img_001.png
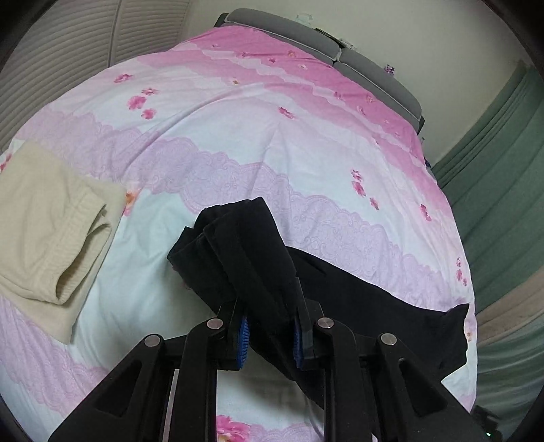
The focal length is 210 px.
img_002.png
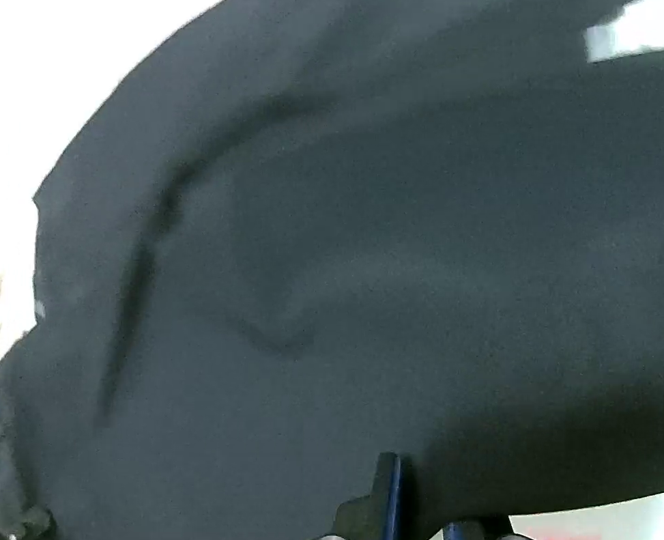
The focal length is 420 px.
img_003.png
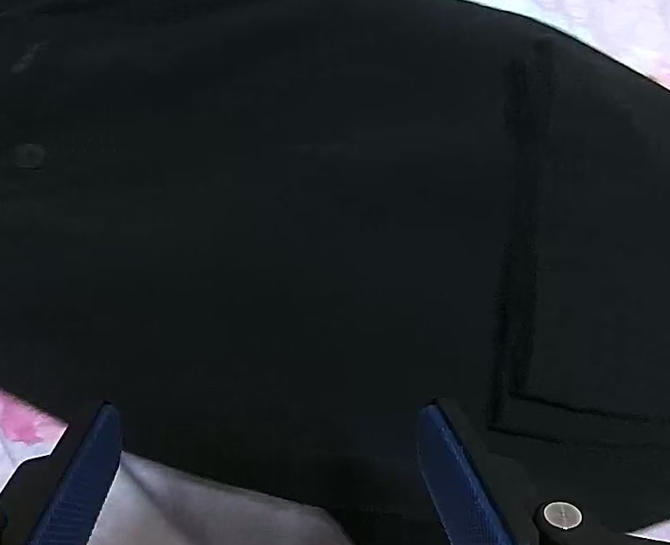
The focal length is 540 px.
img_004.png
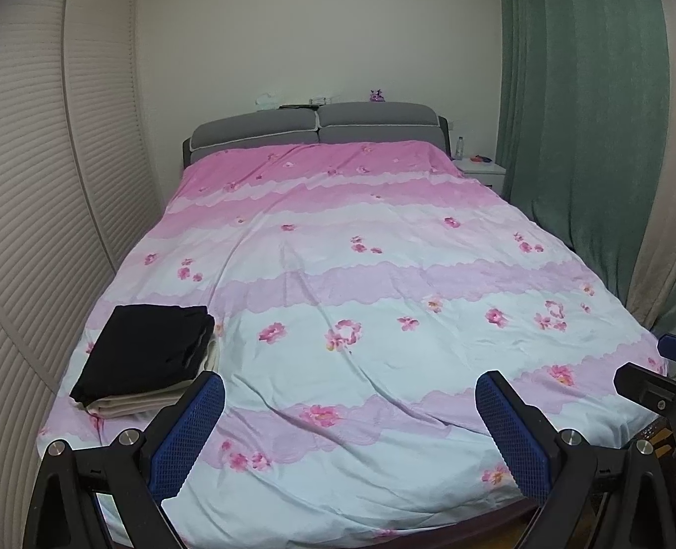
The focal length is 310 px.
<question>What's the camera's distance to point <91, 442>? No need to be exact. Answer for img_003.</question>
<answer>10cm</answer>
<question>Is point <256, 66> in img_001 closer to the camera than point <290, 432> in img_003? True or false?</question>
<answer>false</answer>
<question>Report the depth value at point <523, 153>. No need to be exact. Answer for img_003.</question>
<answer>25cm</answer>
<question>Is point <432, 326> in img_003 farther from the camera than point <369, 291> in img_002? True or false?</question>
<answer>true</answer>
